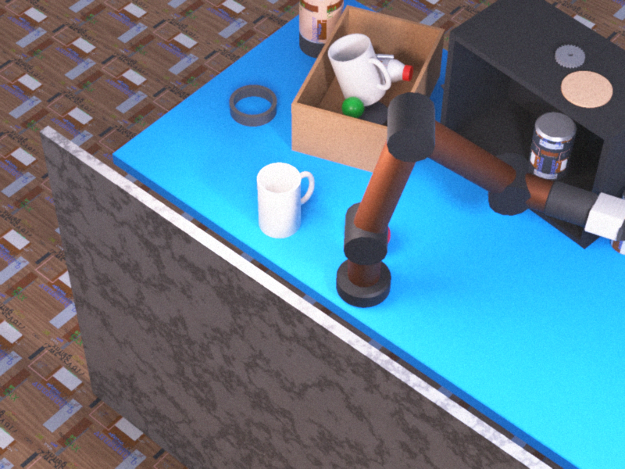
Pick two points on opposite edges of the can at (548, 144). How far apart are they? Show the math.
Actual span ≈ 7.1 cm
Edges: (532, 142), (571, 149)
Span in the image = √((571 − 532)² + (149 − 142)²) = 40 px
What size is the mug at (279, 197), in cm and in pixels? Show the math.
Actual span ≈ 13.2 cm
Edges: (266, 234), (291, 166)
Span in the image = √((291 − 266)² + (234 − 166)²) = 72 px
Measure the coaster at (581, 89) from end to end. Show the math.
Actual span ≈ 8.5 cm
Edges: (561, 89), (612, 89)
Span in the image = 612 − 561 = 51 px
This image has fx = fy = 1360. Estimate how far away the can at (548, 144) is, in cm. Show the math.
Depth = focal length × actual span / span in the image = 1360 × 7.1 / 40 = 241.4 cm
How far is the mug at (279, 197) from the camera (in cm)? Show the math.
Depth = focal length × actual span / span in the image = 1360 × 13.2 / 72 = 249.3 cm
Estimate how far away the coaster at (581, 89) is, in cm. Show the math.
Depth = focal length × actual span / span in the image = 1360 × 8.5 / 51 = 226.7 cm
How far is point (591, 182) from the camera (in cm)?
249.7
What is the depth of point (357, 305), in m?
2.31
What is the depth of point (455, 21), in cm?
380.6
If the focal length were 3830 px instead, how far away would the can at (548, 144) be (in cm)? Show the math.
Depth = focal length × actual span / span in the image = 3830 × 7.1 / 40 = 679.8 cm
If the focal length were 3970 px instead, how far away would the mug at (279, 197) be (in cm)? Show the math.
Depth = focal length × actual span / span in the image = 3970 × 13.2 / 72 = 727.8 cm
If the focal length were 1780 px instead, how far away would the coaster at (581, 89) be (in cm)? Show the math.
Depth = focal length × actual span / span in the image = 1780 × 8.5 / 51 = 296.7 cm
